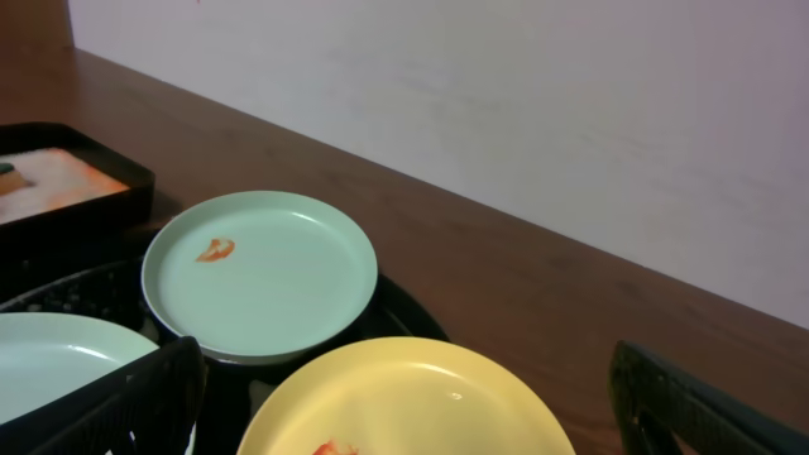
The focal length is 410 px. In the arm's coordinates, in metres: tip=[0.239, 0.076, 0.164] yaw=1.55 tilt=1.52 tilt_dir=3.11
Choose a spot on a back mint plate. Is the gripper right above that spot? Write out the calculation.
Back mint plate: at (259, 273)
Spot straight below the gripper: below the image
Gap right in the image ≈ -0.098 m
Gap up in the image ≈ 0.223 m
Image right, in the arm's axes = (cos(yaw), sin(yaw)) = (cos(1.55), sin(1.55)) = (0.021, 1.000)
Image up, in the arm's axes = (-sin(yaw), cos(yaw)) = (-1.000, 0.021)
Move = gap right × image right + gap up × image up = -0.098 × (0.021, 1.000) + 0.223 × (-1.000, 0.021) = (-0.225, -0.093) m
New position = tip + move = (0.239, 0.076) + (-0.225, -0.093) = (0.014, -0.017) m
Distance to move = √((-0.225)² + (-0.093)²) = 0.243 m
Lined up (within 0.02 m)? 0.243 ≥ 0.02, so no
